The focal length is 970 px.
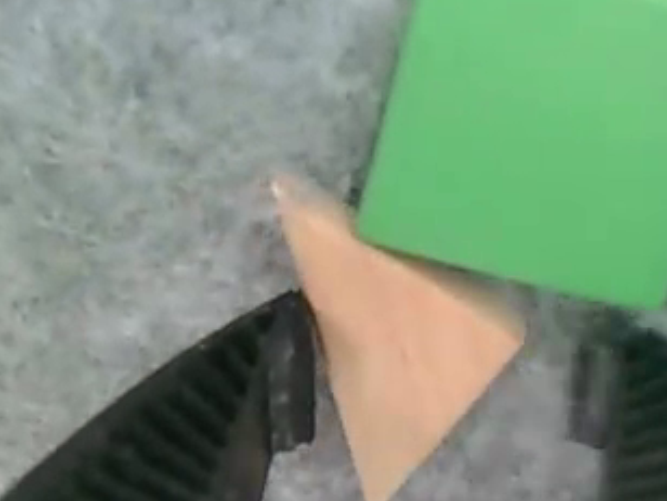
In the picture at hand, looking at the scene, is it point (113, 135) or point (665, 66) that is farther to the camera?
point (113, 135)

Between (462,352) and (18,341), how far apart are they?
61 millimetres

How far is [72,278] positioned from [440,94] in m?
0.056

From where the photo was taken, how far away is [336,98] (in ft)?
0.369

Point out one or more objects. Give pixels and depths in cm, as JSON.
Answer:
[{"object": "tan triangle", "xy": [408, 341], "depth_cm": 11.8}, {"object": "green square", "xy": [564, 118], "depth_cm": 10.3}]

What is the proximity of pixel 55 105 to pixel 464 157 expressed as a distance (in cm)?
5.0

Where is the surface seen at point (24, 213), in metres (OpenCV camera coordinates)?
(-0.039, -0.005, 0.126)

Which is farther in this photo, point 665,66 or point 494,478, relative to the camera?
point 494,478

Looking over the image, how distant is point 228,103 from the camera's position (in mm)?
115

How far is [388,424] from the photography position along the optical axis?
124 mm

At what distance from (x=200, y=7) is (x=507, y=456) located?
71 mm

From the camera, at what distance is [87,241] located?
12.7 centimetres

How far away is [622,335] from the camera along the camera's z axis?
12.1 cm

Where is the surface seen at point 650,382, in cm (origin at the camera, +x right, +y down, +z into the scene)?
(3.6, 1.5, 10.9)

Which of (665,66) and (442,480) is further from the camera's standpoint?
(442,480)

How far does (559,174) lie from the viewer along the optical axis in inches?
4.17

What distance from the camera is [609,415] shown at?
0.109 m

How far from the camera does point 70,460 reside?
9.9 centimetres
